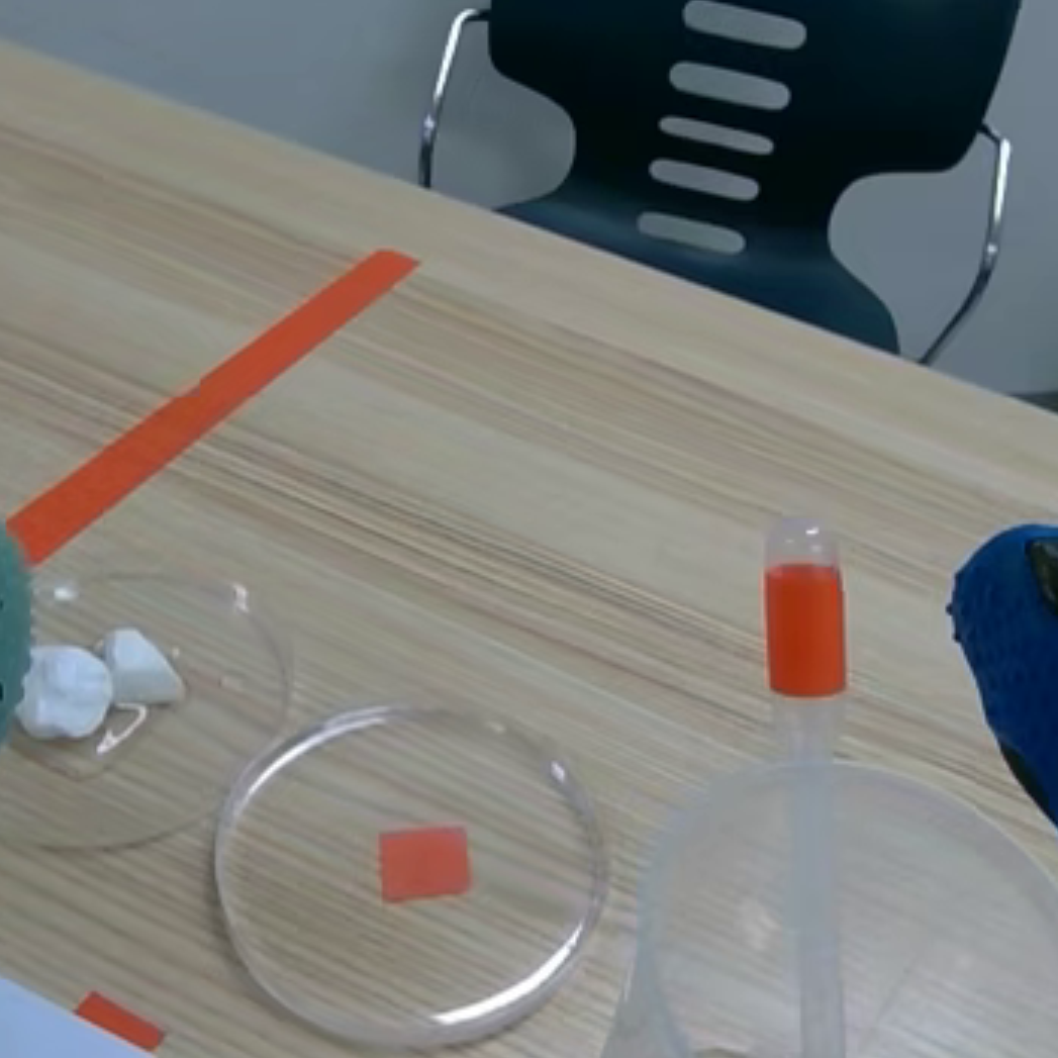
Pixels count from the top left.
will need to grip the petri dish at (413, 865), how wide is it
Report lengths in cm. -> 9.2
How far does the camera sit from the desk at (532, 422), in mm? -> 431
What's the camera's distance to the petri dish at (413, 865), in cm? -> 28.5
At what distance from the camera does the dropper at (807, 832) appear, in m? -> 0.207
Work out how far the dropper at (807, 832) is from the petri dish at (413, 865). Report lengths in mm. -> 117
